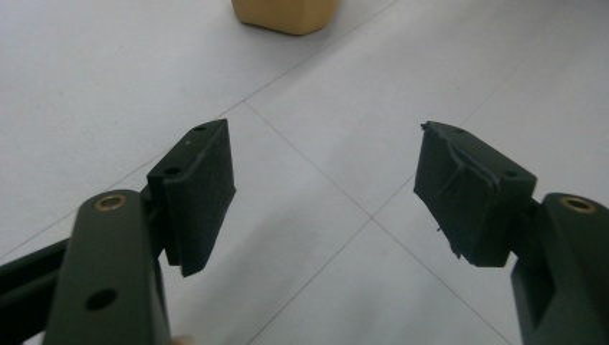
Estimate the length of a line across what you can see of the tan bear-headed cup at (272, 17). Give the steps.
Real span ≈ 5.7 cm
Edge pixels: (239, 17), (331, 17)
Span in pixels = 331 − 239 = 92 px
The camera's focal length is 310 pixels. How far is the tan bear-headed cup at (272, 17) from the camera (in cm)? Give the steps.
Depth = focal length × real span ÷ span in pixels = 310 × 5.7 ÷ 92 = 19.2 cm
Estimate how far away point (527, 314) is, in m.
0.068
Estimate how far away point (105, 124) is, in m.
0.160
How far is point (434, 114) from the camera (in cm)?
17.4
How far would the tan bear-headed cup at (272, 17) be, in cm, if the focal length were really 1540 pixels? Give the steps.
Depth = focal length × real span ÷ span in pixels = 1540 × 5.7 ÷ 92 = 95.4 cm
